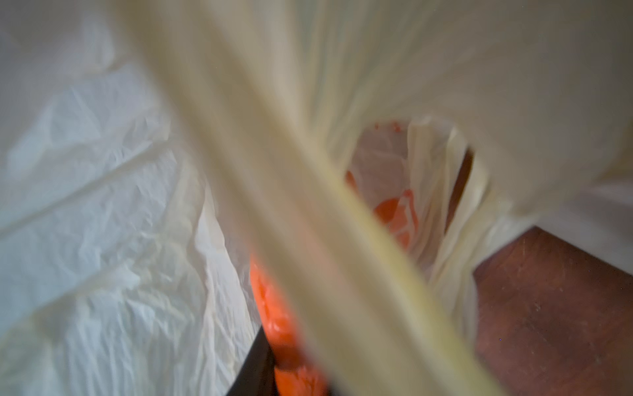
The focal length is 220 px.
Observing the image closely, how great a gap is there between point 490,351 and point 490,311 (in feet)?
0.09

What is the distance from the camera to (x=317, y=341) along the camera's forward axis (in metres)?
0.07

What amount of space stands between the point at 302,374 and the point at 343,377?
0.036 ft

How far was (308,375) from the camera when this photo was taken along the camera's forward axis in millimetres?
61

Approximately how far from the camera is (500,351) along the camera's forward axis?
16.1cm

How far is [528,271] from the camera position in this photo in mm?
158

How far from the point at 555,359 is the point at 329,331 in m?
0.19

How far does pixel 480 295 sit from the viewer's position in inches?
6.70

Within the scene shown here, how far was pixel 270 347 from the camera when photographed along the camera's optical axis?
0.209 ft

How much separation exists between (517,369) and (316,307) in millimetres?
191

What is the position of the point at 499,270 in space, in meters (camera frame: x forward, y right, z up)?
(0.166, 0.147, -0.054)

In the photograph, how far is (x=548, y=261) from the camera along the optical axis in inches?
6.02

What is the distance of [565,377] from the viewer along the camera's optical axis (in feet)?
0.47

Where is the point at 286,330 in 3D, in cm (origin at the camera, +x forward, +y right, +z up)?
(6.5, -0.5, -3.7)

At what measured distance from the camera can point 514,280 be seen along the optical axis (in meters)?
0.16

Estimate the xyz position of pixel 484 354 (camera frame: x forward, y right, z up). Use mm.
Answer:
(166, 135, -113)
